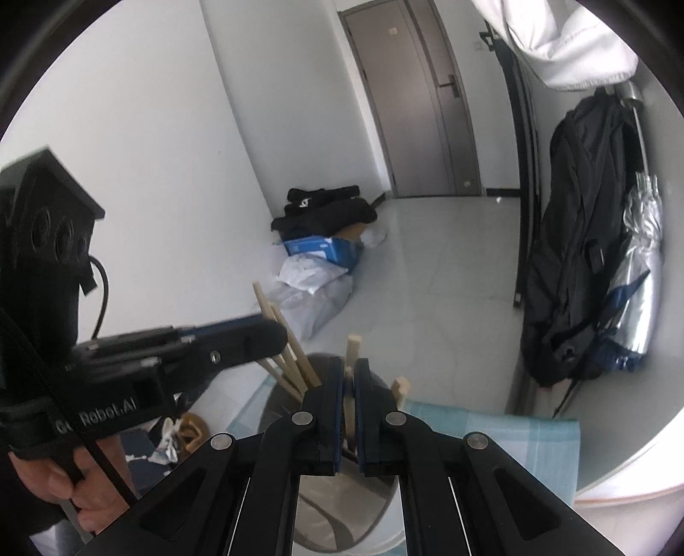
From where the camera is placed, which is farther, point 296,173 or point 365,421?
point 296,173

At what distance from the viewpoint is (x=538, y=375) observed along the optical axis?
1.110 ft

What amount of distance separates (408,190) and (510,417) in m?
2.355

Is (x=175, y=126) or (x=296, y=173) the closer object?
(x=175, y=126)

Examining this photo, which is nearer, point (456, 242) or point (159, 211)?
point (159, 211)

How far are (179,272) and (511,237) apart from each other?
1.685 metres

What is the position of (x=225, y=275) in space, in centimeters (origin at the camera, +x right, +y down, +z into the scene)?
(-54.0, -9.5, 105.6)

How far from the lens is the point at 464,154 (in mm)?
1794

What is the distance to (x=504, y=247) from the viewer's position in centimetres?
123.7

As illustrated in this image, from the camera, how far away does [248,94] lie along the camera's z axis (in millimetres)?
983

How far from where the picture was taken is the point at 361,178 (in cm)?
199.0

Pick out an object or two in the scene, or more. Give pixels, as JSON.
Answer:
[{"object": "white round table", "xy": [620, 492]}, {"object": "light blue checked cloth", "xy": [492, 432]}]

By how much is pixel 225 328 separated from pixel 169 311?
98.2 centimetres

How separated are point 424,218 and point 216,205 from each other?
139.0cm

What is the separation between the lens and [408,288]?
1182mm

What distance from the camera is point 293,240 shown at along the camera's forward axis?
1.238 m

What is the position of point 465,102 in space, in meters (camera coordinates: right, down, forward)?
(0.900, -1.513, 1.486)

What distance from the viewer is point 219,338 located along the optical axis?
10.2cm
